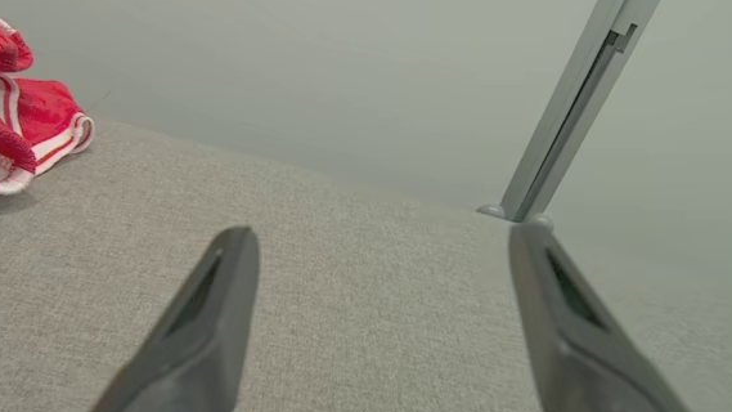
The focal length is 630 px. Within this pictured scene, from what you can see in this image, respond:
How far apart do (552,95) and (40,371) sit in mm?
613

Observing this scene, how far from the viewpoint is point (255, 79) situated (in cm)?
70.8

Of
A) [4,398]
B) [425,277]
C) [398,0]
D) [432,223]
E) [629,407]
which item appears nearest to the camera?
[629,407]

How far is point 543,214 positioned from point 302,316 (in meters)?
0.574

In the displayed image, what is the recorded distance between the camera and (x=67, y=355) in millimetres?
256

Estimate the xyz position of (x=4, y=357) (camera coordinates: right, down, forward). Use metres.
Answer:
(-0.135, 0.056, 0.247)

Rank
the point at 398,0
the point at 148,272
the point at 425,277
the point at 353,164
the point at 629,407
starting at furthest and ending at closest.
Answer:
the point at 353,164 > the point at 398,0 > the point at 425,277 > the point at 148,272 > the point at 629,407

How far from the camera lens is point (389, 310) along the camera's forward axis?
335 millimetres

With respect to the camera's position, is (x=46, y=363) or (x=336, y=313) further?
(x=336, y=313)

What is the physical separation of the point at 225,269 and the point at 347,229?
30.2cm

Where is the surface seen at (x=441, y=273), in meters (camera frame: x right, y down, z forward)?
(0.046, 0.040, 0.384)

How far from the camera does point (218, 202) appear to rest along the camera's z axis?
0.382 meters

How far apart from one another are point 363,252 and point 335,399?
0.380ft

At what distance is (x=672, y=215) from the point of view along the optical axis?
2.701ft

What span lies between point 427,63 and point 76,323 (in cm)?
51.2

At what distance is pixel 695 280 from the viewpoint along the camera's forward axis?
50.4 cm

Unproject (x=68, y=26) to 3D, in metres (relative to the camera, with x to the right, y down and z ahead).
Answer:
(-0.313, -0.190, 0.673)

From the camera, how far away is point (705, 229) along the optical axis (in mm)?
834

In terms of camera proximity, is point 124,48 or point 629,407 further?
point 124,48

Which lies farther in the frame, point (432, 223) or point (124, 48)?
point (124, 48)

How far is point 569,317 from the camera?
0.082 m

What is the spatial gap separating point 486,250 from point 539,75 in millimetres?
350

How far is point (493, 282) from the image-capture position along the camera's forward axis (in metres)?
0.391
